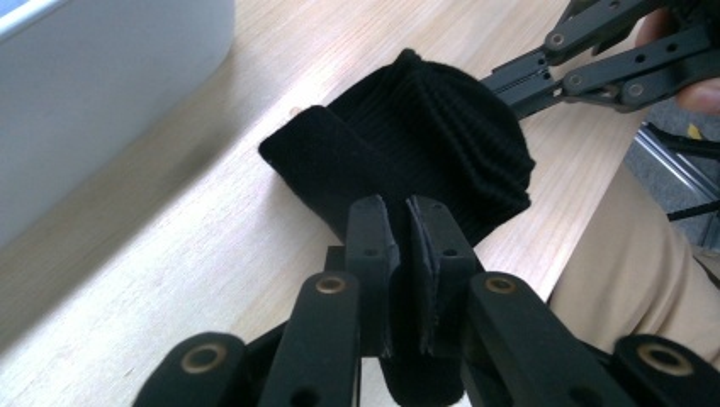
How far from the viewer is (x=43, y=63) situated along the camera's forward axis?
0.08 metres

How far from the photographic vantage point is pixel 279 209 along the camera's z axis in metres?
0.16

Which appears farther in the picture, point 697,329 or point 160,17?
point 697,329

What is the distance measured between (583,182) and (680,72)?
0.07 meters

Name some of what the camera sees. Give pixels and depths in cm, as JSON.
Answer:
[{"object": "folded black cloth", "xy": [408, 144], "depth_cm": 15.1}]

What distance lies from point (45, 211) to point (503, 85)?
191 mm

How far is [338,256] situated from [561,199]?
16.1 cm

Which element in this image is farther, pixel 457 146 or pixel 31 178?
pixel 457 146

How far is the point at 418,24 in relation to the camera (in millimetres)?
200

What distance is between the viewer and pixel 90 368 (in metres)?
0.13

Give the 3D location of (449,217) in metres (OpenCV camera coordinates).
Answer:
(0.022, 0.004, 0.093)

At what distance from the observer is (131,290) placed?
0.14 meters

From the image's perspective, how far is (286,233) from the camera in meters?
0.16

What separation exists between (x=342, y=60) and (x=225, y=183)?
0.08 meters

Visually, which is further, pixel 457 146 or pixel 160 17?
pixel 457 146

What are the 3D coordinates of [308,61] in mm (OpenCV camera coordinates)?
(-25, -69, 178)

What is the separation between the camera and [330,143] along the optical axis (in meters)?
0.12

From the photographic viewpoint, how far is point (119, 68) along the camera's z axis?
0.342 feet
